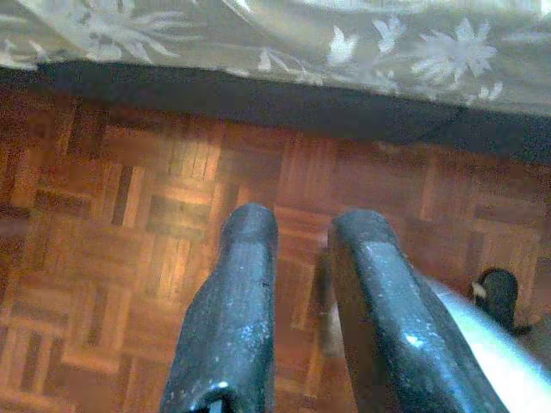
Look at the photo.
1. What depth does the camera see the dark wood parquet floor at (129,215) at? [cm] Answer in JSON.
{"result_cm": 77.2}
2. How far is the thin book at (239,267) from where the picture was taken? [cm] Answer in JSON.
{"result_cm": null}
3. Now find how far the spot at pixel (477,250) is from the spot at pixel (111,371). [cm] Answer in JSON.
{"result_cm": 82.3}
